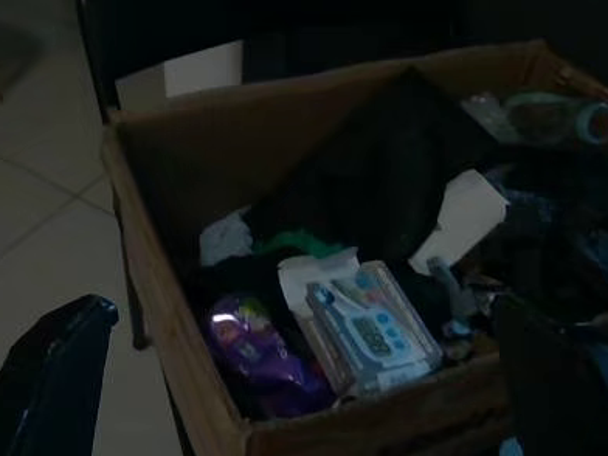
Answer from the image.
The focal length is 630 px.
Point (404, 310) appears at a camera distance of 42.9 cm.
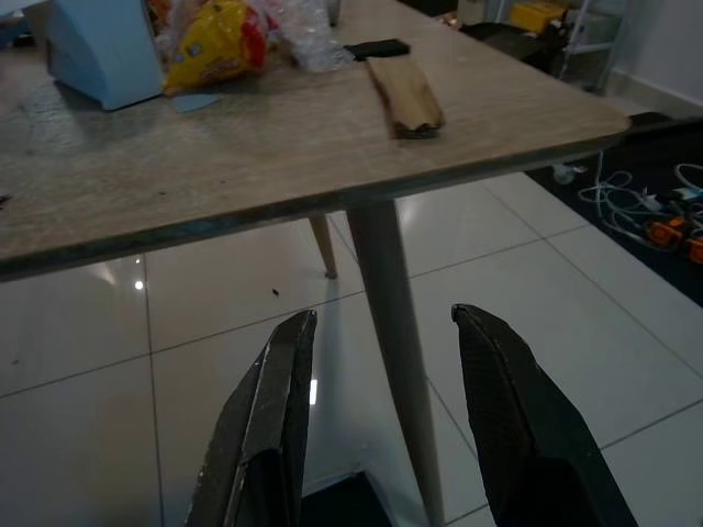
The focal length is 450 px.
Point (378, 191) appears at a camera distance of 25.5 cm.
